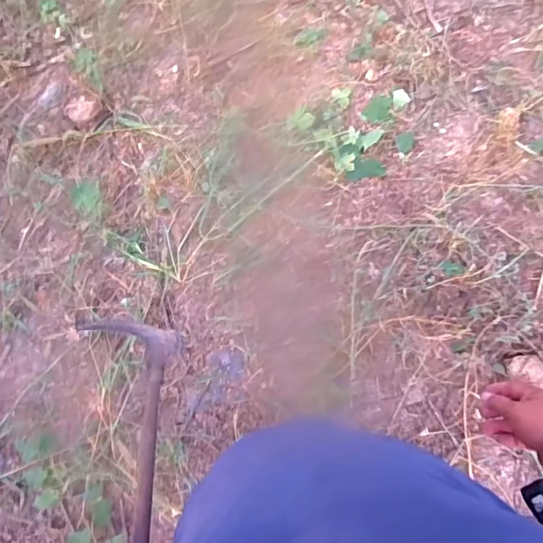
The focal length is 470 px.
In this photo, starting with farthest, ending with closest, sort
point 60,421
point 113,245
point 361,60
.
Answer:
point 361,60 > point 113,245 > point 60,421

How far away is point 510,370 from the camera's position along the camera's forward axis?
1286 mm

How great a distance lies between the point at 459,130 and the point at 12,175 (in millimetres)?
1409

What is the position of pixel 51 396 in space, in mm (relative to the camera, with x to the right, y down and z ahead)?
(-621, 352, 1284)

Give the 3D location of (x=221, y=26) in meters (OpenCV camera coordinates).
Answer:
(-0.162, -0.793, 1.528)

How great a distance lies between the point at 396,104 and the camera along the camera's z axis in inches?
59.51

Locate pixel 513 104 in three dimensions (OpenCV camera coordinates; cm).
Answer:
(76.4, -52.7, 153.5)

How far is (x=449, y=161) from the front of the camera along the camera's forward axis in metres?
1.48

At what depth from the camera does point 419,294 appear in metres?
1.36

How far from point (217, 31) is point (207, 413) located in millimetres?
1200

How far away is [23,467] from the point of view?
3.974ft

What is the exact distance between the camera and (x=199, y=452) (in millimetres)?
1264

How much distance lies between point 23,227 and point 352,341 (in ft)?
3.43

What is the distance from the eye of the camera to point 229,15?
1.53m

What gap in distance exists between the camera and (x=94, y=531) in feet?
3.83

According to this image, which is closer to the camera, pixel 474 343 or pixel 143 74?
pixel 474 343

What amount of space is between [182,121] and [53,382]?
88.8 centimetres

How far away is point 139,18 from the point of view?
5.165ft

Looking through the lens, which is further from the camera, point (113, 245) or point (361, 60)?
point (361, 60)

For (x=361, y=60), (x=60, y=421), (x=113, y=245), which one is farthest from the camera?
(x=361, y=60)

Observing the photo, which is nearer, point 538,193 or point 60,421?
point 60,421

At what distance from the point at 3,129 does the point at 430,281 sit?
4.610ft

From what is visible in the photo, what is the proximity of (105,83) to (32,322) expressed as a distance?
77.9 centimetres
